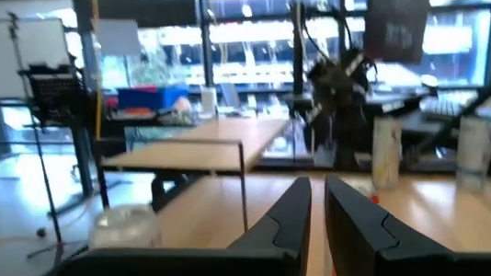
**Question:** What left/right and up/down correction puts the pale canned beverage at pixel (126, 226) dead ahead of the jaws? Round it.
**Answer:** You'd go 7 inches left and 5 inches down.

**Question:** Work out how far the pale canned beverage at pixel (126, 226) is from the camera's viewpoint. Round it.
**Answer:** Roughly 11 inches.

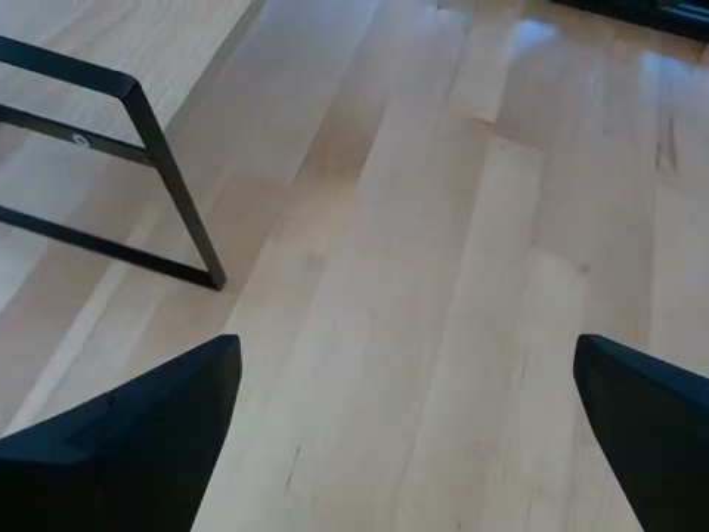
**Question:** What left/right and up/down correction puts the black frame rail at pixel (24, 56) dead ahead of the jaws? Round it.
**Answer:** You'd go 5 inches left and 3 inches up.

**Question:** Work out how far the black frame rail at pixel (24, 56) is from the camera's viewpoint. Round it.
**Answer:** Roughly 7 inches.

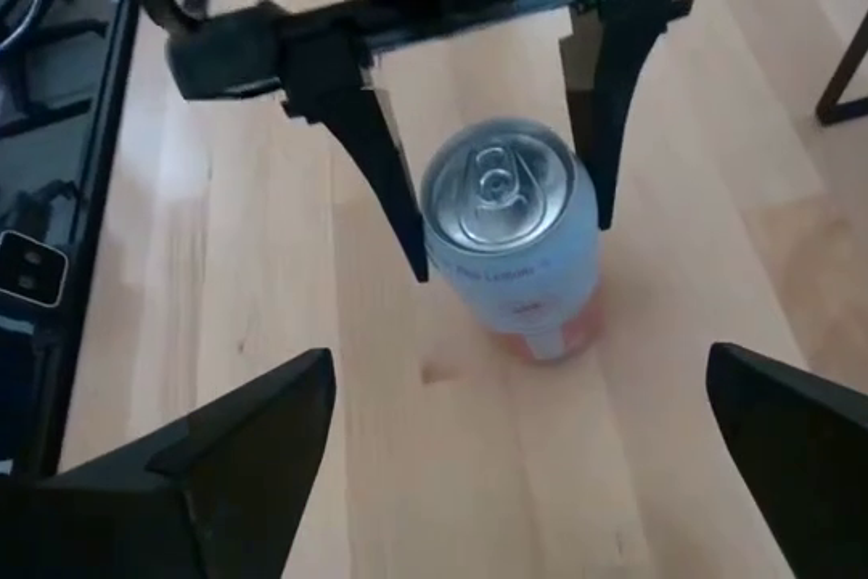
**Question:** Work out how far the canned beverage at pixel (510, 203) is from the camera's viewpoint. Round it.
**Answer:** Roughly 7 inches.

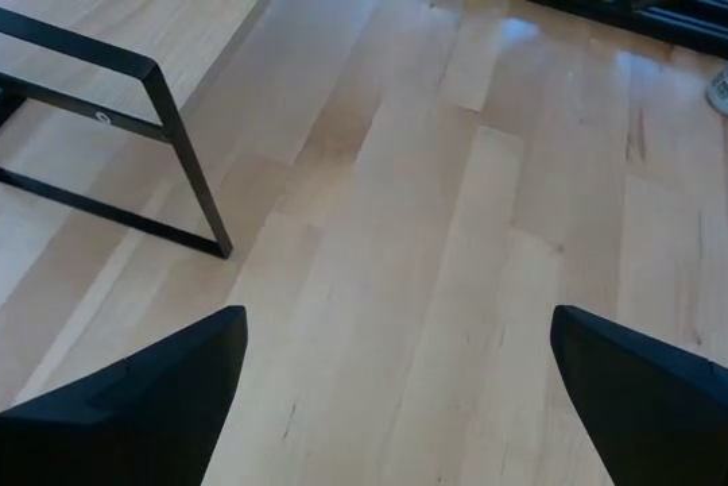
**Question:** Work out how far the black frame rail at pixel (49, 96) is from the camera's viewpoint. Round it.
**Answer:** Roughly 8 inches.

